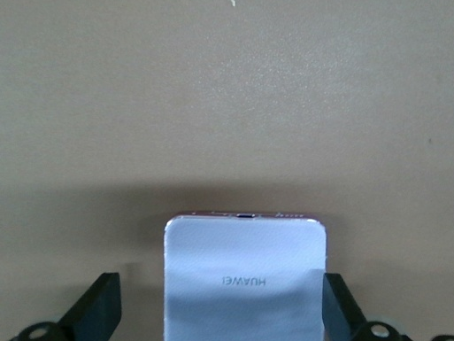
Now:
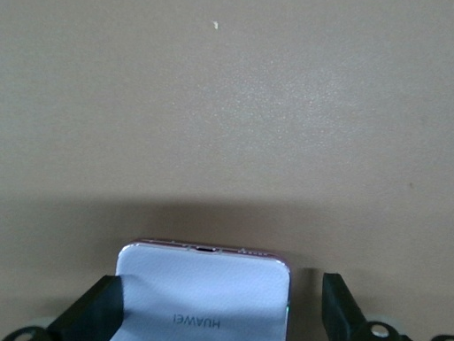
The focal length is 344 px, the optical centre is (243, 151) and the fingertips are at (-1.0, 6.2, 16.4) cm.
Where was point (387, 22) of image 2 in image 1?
out of view
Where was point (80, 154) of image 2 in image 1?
[116, 138]
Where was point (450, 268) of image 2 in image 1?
out of view
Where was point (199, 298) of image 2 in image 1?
[244, 261]
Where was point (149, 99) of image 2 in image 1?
[176, 80]
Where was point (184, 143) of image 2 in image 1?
[213, 119]
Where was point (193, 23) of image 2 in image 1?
[211, 2]
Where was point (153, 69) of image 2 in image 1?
[177, 51]
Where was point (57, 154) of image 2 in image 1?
[94, 140]
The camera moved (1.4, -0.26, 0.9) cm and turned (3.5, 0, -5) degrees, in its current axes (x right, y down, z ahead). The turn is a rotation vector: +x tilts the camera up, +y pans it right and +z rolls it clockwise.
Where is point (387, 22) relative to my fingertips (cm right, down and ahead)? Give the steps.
In image 1: out of view, so can't triangulate
Estimated depth ≈ 16.4 cm
Right of the camera = (x - centre x) · depth / focal length = (387 - 243) · 16.4 / 344 = 6.9 cm
Down from the camera = (y - centre y) · depth / focal length = (22 - 151) · 16.4 / 344 = -6.1 cm
Offset = (right, down, depth) - fingertips = (6.9, -6.1, 16.4) - (-1.0, 6.2, 16.4) = (7.9, -12.3, 0.0) cm
Between the fingers? no
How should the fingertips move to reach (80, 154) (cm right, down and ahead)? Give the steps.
In image 1: (116, 138)
Lens distortion: small
Corrected for the turn = (116, 138) rotated by (-3.5, 0, 5) degrees = (117, 148)
Shift in x = 117 - 80 = 37 px
Pixels from centre = 117 - 243 = -126 px
Depth = (focal length · move right - pixels from centre · move ahead) / shift = (344 · 1.4 - (-126) · 0.9) / 37 = (481.6 - (-113.4)) / 37 = 595 / 37 = 16.1 cm
Right of the camera = (x - centre x) · depth / focal length = (80 - 243) · 16.1 / 344 = -7.6 cm
Down from the camera = (y - centre y) · depth / focal length = (154 - 151) · 16.1 / 344 = 0.1 cm
Offset = (right, down, depth) - fingertips = (-7.6, 0.1, 16.1) - (-1.0, 6.2, 16.4) = (-6.6, -6.1, -0.3) cm
Between the fingers? no
